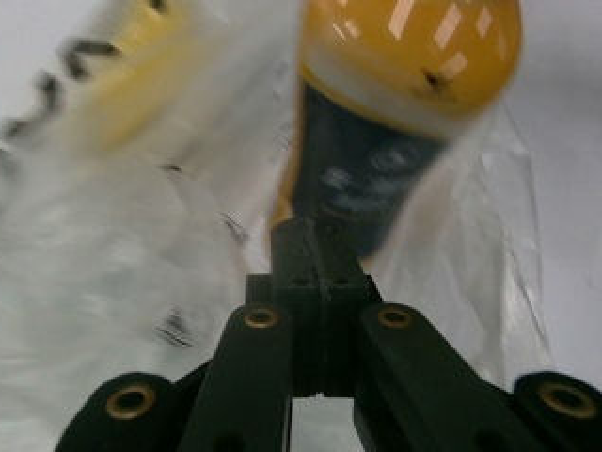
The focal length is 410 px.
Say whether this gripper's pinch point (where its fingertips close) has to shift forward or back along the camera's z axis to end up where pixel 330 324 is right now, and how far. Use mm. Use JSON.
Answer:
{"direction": "back", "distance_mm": 35}

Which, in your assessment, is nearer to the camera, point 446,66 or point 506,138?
point 446,66

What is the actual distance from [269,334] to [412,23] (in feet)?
0.25

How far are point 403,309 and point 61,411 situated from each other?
14.3 centimetres

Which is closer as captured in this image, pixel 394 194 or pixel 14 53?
pixel 394 194

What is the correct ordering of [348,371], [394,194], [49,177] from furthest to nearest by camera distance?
[49,177] > [394,194] > [348,371]

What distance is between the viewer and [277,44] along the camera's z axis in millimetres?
272

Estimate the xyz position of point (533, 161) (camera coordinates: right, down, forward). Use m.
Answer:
(0.142, -0.040, 0.263)

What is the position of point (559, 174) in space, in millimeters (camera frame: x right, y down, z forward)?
(156, -31, 261)

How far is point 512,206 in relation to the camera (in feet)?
0.79

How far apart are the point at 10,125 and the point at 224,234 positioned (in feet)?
0.43

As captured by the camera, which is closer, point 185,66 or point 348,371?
point 348,371

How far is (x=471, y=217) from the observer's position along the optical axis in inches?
9.09

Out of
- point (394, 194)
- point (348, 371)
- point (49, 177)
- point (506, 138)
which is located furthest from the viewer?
point (506, 138)

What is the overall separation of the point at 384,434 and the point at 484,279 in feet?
0.55

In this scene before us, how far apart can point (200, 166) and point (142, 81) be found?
0.227 ft

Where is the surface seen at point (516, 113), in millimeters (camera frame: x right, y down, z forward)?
(142, -74, 283)

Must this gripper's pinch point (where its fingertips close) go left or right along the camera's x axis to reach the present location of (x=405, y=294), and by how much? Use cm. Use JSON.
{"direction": "right", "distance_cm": 4.9}

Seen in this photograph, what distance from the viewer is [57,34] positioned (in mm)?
242

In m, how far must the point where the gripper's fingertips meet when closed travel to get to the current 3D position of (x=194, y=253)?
0.09

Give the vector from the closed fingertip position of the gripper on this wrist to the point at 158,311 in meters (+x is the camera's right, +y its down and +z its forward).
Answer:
(-0.063, 0.031, 0.064)

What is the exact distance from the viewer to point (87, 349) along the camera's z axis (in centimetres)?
16.2

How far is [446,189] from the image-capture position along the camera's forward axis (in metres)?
0.24

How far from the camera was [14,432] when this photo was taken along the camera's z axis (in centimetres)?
14.0

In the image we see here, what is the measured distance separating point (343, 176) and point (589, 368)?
0.16m

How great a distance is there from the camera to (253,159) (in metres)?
0.22

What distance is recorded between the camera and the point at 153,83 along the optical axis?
9.20 inches
